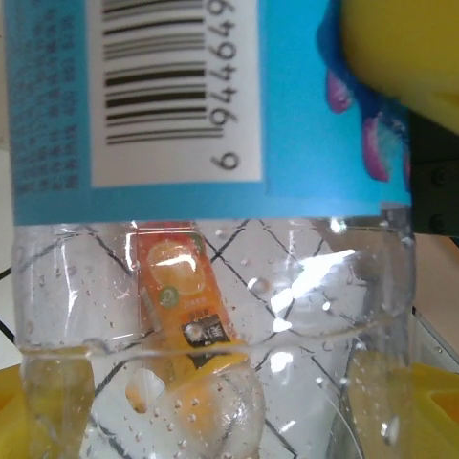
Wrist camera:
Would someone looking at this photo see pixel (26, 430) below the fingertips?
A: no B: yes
B: yes
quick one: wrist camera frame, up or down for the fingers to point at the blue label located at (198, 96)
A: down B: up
B: up
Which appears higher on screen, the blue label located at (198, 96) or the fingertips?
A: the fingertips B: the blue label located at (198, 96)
B: the blue label located at (198, 96)
